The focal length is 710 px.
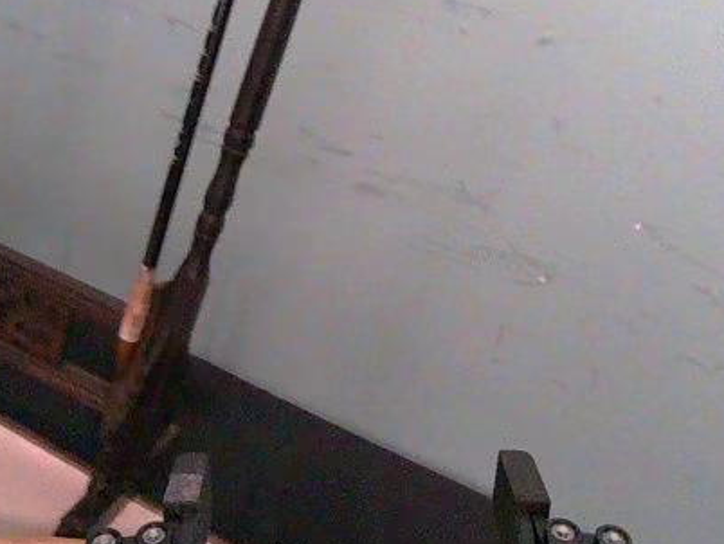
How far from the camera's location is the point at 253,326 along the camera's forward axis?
50.6 cm

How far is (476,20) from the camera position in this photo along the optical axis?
41.2cm

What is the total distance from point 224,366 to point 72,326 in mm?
183

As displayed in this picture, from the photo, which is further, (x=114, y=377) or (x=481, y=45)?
(x=481, y=45)

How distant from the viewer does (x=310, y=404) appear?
0.512 m

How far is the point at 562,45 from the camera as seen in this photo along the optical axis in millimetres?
405

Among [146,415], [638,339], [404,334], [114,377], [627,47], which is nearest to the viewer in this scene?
[146,415]

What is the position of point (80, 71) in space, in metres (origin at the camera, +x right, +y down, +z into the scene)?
(-0.198, -0.141, 0.483)

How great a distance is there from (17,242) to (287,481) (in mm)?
289

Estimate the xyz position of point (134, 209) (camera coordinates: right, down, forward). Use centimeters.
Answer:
(-16.5, -4.5, 50.3)

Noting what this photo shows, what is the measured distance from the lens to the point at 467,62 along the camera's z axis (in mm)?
420

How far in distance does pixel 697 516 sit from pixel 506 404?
137 millimetres

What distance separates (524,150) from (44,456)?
0.322 m

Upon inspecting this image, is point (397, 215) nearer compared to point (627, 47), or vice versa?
point (627, 47)

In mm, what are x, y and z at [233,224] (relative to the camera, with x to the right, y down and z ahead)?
(-90, -33, 488)

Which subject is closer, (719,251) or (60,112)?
(719,251)

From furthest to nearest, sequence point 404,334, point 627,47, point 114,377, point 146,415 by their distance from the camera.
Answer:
point 404,334
point 627,47
point 114,377
point 146,415

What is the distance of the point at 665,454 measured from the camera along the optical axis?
46.0 centimetres

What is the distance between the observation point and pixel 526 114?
42.1 cm

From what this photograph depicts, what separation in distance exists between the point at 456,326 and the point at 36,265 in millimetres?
259

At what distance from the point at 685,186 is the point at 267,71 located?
258 mm

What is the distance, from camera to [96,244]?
51.8 centimetres

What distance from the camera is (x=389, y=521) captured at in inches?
16.97
